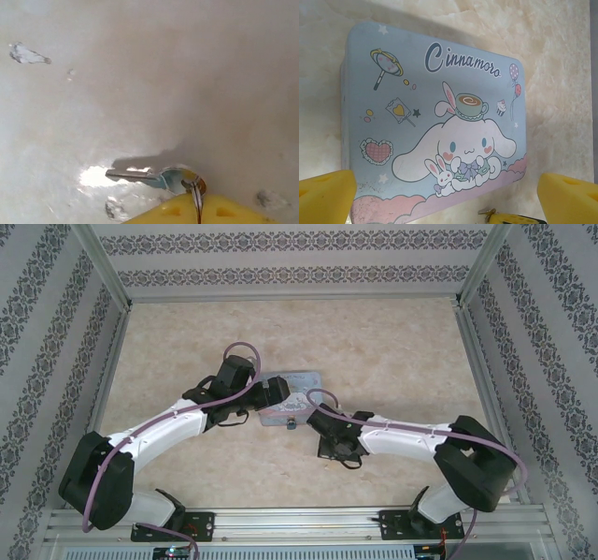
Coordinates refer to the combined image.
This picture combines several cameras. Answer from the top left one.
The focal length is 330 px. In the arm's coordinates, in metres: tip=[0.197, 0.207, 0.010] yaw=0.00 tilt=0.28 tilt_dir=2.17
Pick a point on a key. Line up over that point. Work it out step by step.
Key: at (140, 175)
Going straight down, the gripper lands at: (203, 205)
Offset right in the image: about -0.019 m
Offset up in the image: about 0.008 m
Image right, in the arm's axes = (cos(yaw), sin(yaw)) = (cos(0.00), sin(0.00)) = (1.000, 0.000)
Image up, in the arm's axes = (-sin(yaw), cos(yaw)) = (0.000, 1.000)
Move = offset right * image right + offset up * image up = -0.019 * (1.000, 0.000) + 0.008 * (0.000, 1.000) = (-0.019, 0.008) m
New position = tip + move = (0.197, 0.207) + (-0.019, 0.008) = (0.178, 0.215) m
Distance to move = sqrt((-0.019)^2 + 0.008^2) = 0.021 m
Lined up already (within 0.02 m)? 0.021 >= 0.02, so no
